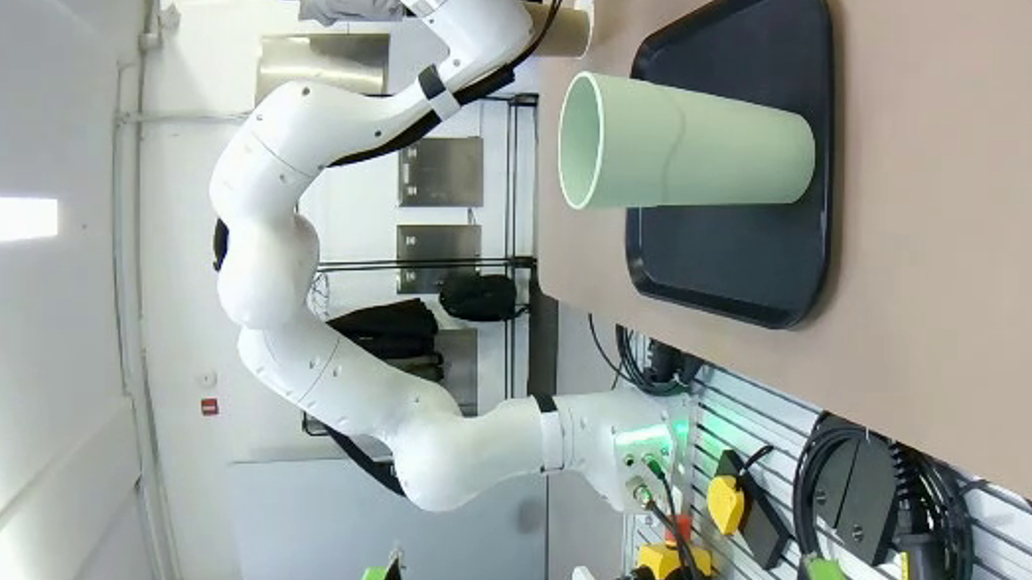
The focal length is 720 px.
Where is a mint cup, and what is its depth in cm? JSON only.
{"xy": [642, 143], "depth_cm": 40.5}
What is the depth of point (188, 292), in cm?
389.9
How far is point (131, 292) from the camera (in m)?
3.635
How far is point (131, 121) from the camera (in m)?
3.433
